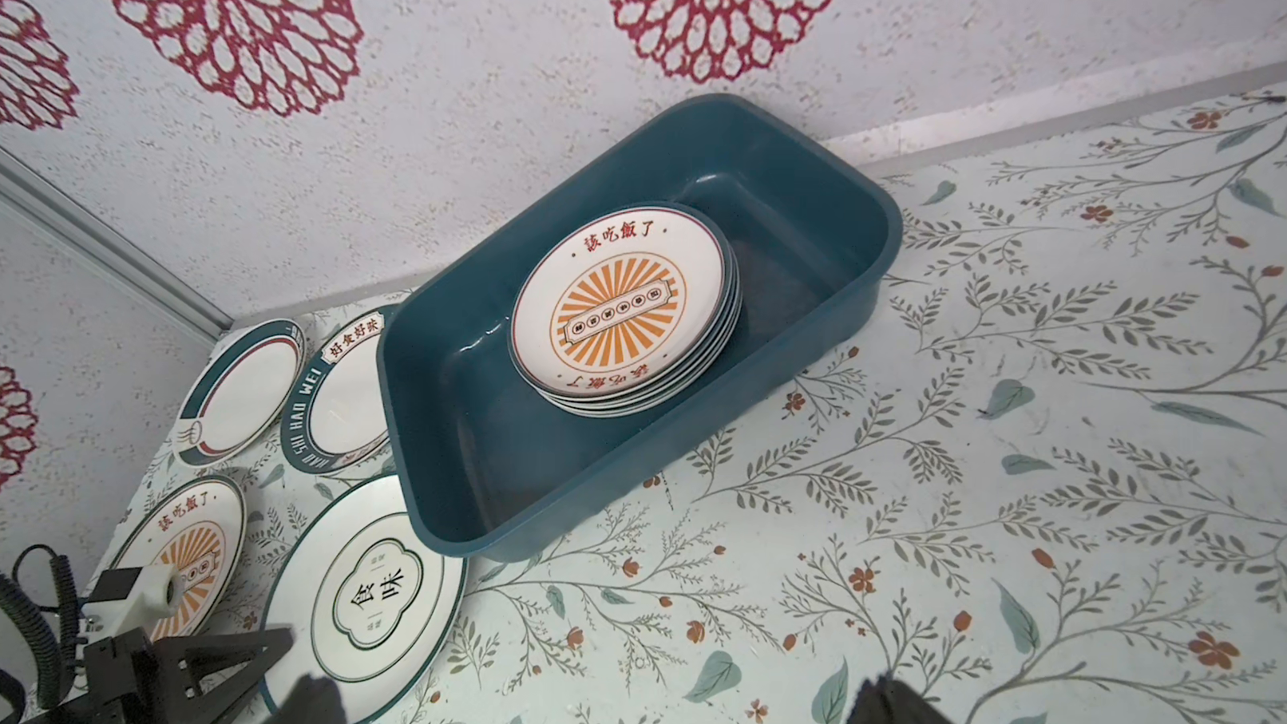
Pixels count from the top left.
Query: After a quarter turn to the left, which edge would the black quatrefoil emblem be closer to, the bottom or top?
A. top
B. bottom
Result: B
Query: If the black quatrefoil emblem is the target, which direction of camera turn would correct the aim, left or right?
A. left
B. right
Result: A
